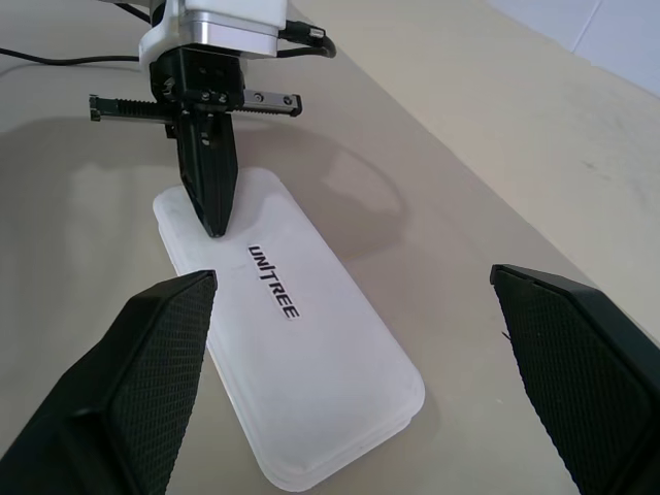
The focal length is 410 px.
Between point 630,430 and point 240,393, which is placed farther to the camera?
point 240,393

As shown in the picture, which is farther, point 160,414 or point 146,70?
point 146,70

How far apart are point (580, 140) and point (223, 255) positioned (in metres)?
0.432

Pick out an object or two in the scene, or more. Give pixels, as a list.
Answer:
- case (310, 361)

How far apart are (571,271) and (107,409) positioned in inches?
13.22

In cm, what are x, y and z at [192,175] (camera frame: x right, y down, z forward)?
(-8.0, -4.4, 24.5)

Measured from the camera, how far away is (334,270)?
0.817 ft

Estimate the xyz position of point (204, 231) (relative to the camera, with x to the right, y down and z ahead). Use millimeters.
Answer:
(-77, -11, 261)

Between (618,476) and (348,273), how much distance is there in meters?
0.191

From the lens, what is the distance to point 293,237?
0.863 feet

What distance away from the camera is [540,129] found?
47.0 centimetres

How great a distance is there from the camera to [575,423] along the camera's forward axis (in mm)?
69

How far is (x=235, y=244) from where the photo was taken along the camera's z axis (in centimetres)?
25.7

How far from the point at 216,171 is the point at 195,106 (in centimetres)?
3.9

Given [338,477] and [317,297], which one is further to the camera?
[317,297]

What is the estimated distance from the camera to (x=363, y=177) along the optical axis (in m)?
0.338

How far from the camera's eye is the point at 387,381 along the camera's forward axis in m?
0.219

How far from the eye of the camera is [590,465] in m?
0.066
